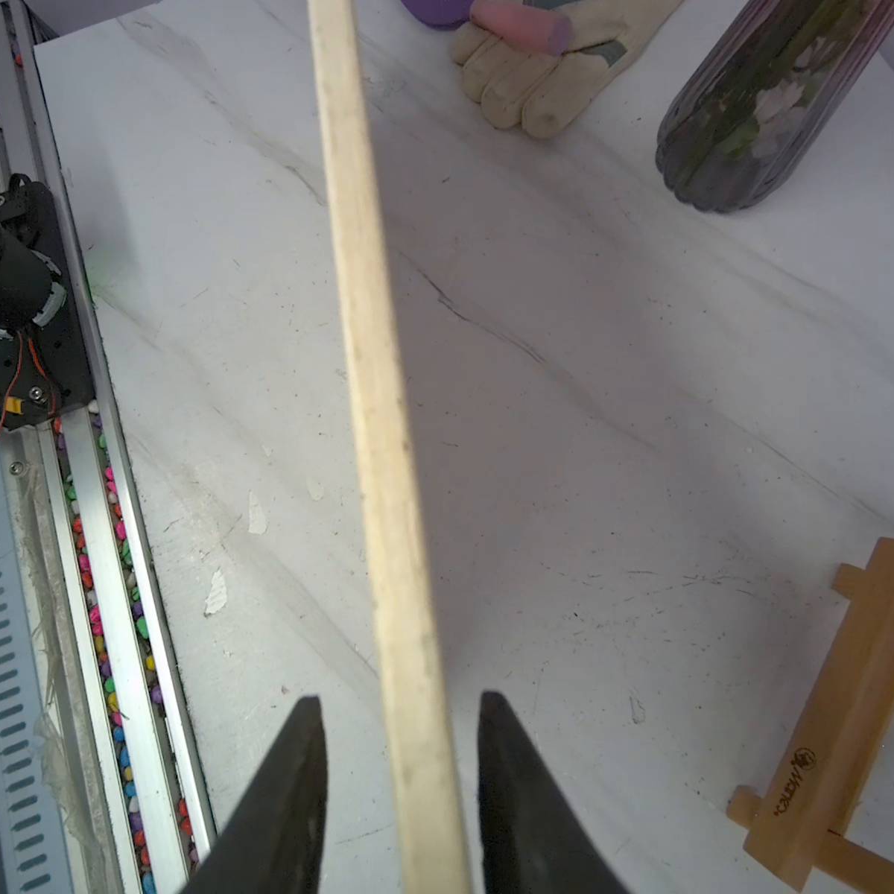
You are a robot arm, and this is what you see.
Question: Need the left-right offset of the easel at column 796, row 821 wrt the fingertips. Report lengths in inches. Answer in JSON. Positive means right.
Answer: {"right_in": 8.3}

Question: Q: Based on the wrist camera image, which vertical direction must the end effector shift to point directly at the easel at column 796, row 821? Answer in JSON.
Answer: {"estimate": "down"}

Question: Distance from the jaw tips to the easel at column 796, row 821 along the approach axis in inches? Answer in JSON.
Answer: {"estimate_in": 3.6}

